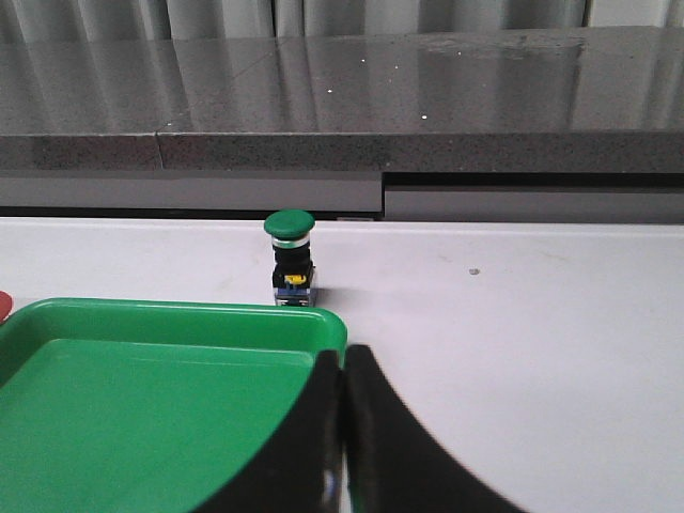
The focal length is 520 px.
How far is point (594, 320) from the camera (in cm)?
40.0
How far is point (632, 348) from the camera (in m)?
0.371
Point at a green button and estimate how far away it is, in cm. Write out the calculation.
Location: (289, 224)
Edge pixels: (264, 224), (313, 224)
Size in pixels = 313 - 264 = 49 px
True size ≈ 3.7 cm
Distance = focal length × true size / size in pixels = 520 × 3.7 / 49 = 39.3 cm
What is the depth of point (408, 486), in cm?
6.4
